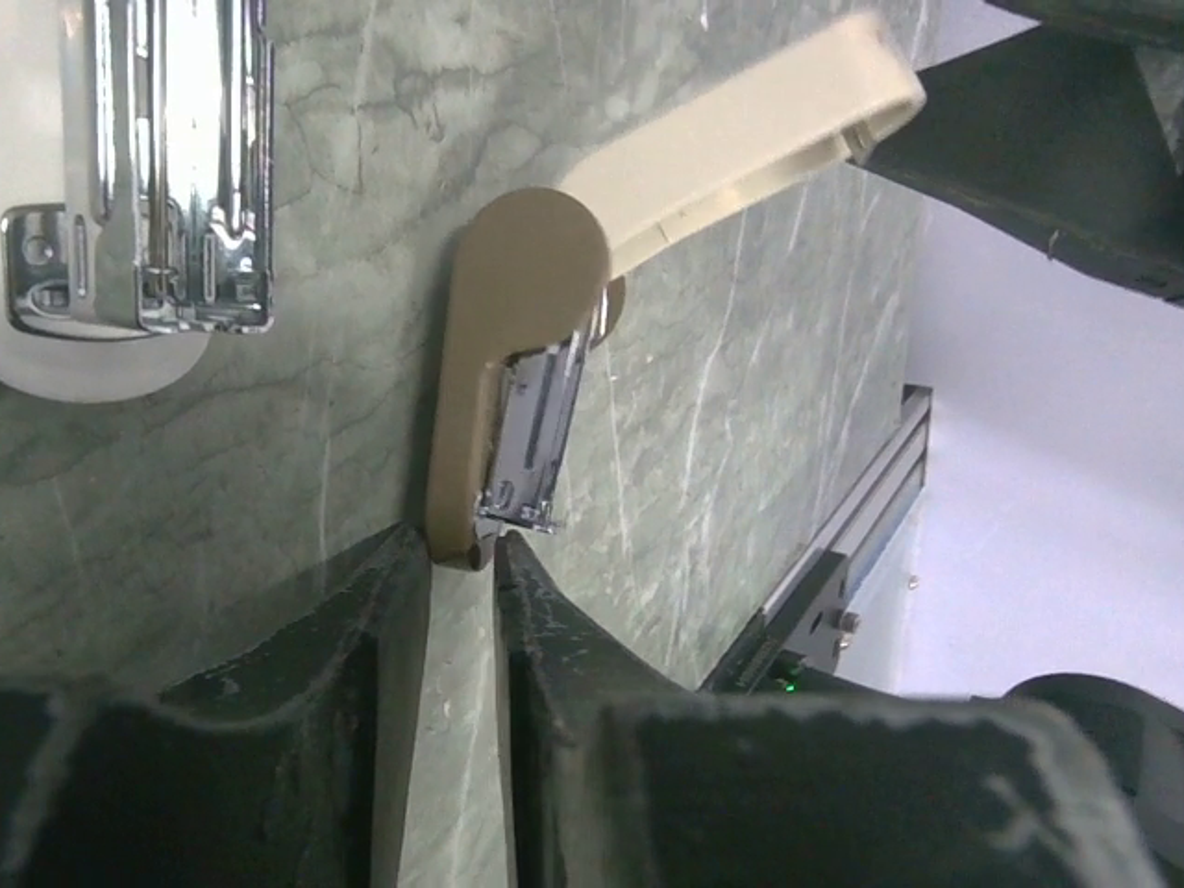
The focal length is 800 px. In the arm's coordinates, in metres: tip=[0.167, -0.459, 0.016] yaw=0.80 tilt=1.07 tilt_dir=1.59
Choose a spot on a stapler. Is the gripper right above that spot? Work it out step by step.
Stapler: at (95, 97)
Going straight down, the gripper lands at: (455, 542)
Offset right in the picture ≈ -0.069 m
Offset up in the picture ≈ 0.065 m
Picture right, in the arm's axes = (cos(yaw), sin(yaw)) = (cos(0.80), sin(0.80)) = (0.697, 0.717)
Picture up, in the arm's axes = (-sin(yaw), cos(yaw)) = (-0.717, 0.697)
Move = offset right · picture right + offset up · picture up = -0.069 · (0.697, 0.717) + 0.065 · (-0.717, 0.697) = (-0.095, -0.004) m
Goal = tip + move = (0.167, -0.459) + (-0.095, -0.004) = (0.072, -0.463) m
Length of the move = √((-0.095)² + (-0.004)²) = 0.095 m
Lined up (within 0.02 m)? 0.095 ≥ 0.02, so no
